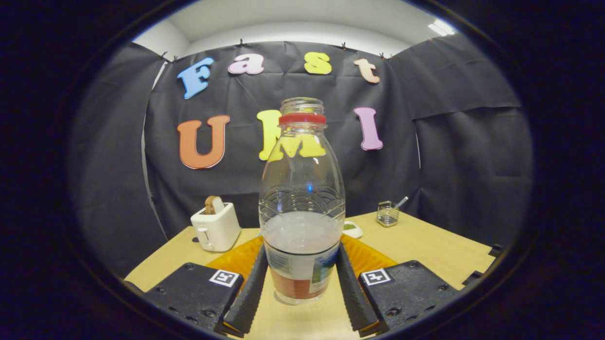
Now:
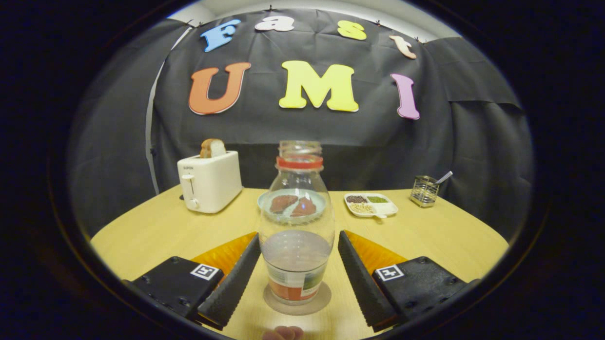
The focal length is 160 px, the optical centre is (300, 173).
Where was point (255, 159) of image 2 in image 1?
[246, 205]
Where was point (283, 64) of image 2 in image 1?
[258, 115]
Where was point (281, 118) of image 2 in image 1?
[262, 169]
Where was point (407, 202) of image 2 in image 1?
[373, 224]
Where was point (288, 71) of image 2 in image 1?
[263, 123]
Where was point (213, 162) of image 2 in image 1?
[219, 218]
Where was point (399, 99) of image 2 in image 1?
[362, 133]
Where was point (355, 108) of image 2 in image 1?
[323, 152]
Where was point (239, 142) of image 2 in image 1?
[231, 193]
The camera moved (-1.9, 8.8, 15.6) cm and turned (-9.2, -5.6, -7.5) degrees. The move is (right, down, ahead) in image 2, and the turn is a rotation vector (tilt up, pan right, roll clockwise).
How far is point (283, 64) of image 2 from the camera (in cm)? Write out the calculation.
Same point in image 1: (258, 115)
Lens distortion: too large to triangulate
Estimated depth ≈ 56.0 cm
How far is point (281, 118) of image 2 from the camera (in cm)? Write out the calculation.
Same point in image 1: (262, 169)
Lens distortion: too large to triangulate
Estimated depth ≈ 59.6 cm
